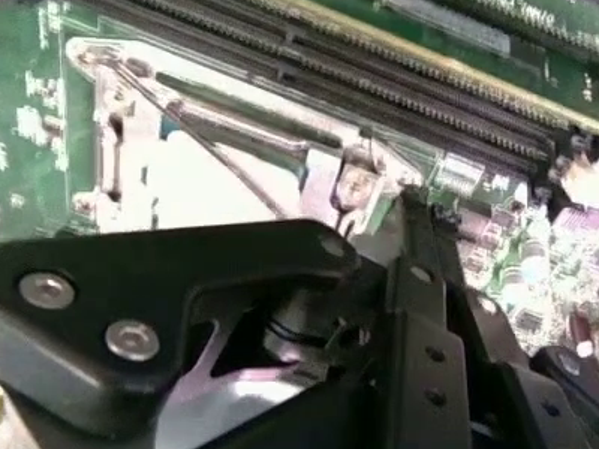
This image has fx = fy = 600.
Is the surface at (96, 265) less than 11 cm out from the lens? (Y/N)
Y

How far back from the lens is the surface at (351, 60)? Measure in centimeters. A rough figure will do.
Approximately 15 cm.

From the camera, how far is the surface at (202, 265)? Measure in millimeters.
The surface at (202, 265) sits about 93 mm away.

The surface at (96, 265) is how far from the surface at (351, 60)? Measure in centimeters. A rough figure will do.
About 9 cm, straight-line.

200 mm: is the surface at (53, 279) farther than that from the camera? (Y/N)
N

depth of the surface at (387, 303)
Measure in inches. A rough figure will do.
That's 4 in.

